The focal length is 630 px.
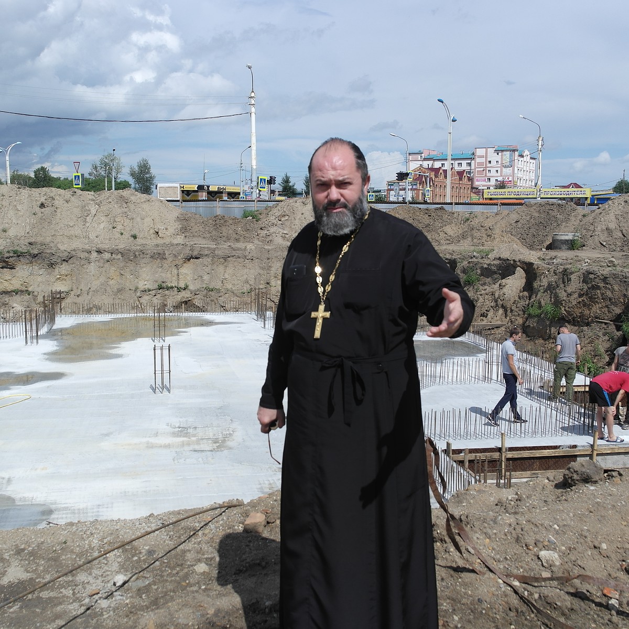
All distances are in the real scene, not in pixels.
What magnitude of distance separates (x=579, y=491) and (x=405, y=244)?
11.8ft

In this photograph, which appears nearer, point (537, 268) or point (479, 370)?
point (479, 370)

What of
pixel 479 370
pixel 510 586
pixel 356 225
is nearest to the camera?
pixel 356 225

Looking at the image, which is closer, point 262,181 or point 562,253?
point 562,253

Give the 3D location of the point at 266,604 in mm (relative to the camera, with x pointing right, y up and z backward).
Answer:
(-242, -1447, -3135)

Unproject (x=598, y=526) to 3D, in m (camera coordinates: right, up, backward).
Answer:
(1.93, -1.44, -4.27)

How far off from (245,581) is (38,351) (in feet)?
38.9

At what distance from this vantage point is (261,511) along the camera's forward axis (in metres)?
4.43

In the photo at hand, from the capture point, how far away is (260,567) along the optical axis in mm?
3572

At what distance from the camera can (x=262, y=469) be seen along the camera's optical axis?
7383 mm

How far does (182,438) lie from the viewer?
8.39 meters

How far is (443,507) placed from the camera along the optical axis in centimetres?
347

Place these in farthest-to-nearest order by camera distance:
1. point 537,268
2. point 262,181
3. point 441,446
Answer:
point 262,181 → point 537,268 → point 441,446

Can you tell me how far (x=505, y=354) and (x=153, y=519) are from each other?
20.7 ft

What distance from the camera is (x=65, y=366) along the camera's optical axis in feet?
40.7

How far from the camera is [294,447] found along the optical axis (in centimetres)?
263

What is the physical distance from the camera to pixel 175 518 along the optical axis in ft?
14.9

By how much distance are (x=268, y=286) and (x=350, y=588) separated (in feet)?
83.3

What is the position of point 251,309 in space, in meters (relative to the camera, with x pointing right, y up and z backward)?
(-2.53, 0.20, -25.34)

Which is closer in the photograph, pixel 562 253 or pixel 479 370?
pixel 479 370

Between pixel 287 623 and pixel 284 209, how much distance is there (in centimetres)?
3110

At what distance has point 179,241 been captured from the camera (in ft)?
101

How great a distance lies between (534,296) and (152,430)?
13651mm
